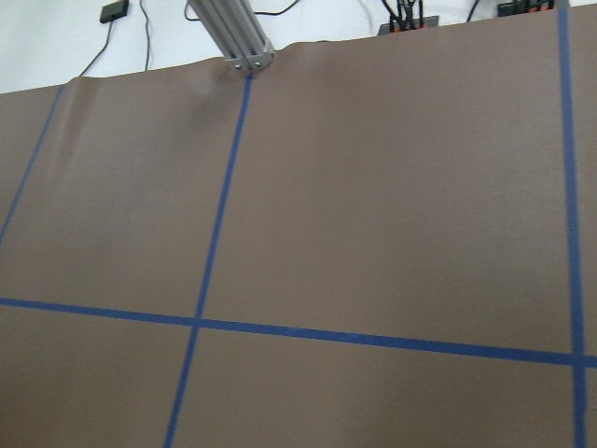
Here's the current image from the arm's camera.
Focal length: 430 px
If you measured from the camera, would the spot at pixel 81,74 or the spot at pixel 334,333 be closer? spot at pixel 334,333
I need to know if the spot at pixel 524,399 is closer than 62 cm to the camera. Yes.
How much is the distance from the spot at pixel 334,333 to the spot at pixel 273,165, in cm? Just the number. 22.9
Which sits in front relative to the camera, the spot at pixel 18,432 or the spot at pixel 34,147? spot at pixel 18,432
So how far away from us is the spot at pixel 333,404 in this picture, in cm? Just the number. 42.9
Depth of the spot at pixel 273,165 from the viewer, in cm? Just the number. 56.0
